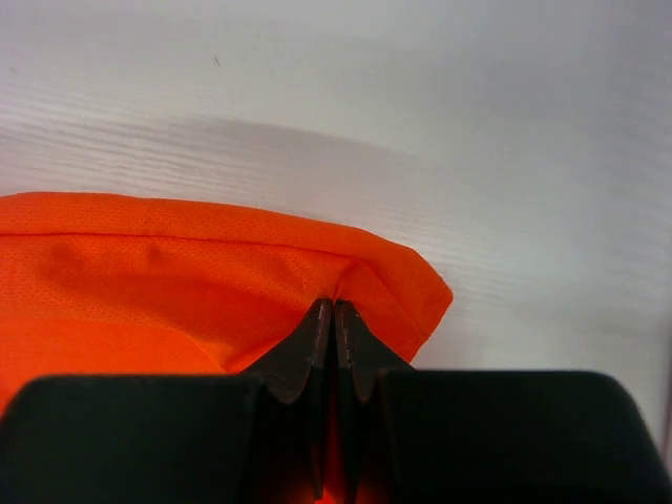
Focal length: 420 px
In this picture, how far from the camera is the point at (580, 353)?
~224 millimetres.
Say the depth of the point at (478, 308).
~218 millimetres.
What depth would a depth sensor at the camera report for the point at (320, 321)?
~115 millimetres.
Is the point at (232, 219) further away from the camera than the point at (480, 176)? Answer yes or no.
No.
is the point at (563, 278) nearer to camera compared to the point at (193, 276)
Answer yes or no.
No.
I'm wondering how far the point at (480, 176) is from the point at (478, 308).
~69 millimetres.
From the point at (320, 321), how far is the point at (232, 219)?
~76 millimetres.
